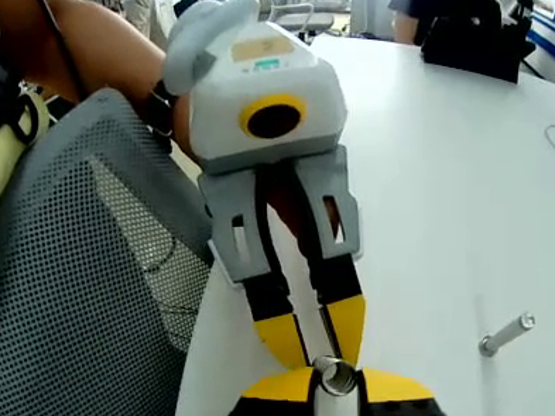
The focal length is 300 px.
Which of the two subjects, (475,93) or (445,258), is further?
(475,93)

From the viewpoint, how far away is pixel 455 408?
14.1cm

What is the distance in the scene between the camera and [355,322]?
0.463ft

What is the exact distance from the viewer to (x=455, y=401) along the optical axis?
0.144 metres

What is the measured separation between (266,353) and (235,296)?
0.170 ft

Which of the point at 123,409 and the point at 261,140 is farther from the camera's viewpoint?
the point at 123,409

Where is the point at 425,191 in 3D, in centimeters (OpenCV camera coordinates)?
(14.8, -1.9, 27.3)

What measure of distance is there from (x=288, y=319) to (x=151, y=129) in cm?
18.5

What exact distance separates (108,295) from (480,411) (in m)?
0.329

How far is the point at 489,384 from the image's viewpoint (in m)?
0.145

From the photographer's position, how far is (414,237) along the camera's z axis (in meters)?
0.239

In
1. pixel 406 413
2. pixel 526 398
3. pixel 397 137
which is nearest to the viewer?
pixel 406 413

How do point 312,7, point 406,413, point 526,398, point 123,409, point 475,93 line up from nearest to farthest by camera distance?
point 406,413 → point 526,398 → point 123,409 → point 475,93 → point 312,7

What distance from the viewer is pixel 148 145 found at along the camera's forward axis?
218 mm

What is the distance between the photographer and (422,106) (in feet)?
1.263

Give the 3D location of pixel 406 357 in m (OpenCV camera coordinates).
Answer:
(0.086, 0.105, 0.174)

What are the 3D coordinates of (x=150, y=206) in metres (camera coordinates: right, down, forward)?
(-0.107, -0.003, 0.233)

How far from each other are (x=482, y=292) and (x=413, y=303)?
0.212 ft

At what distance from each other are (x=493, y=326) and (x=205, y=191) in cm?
22.8

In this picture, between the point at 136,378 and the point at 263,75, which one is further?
the point at 136,378

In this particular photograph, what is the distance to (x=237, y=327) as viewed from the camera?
0.682 feet

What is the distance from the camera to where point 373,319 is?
19.7 cm

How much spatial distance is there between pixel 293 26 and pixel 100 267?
88.11 inches
